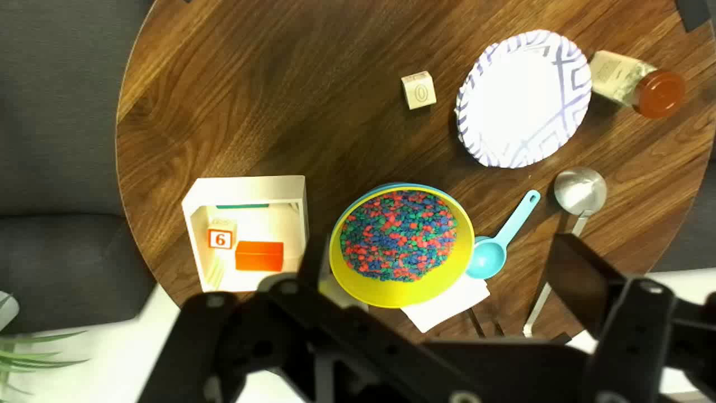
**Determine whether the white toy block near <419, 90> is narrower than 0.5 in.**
nope

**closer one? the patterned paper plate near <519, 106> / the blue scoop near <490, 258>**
the patterned paper plate

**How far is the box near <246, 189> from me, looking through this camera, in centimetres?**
48.4 cm

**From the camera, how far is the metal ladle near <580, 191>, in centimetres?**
51.5 cm

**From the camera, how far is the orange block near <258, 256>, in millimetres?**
534 mm

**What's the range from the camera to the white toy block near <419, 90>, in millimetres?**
445 mm

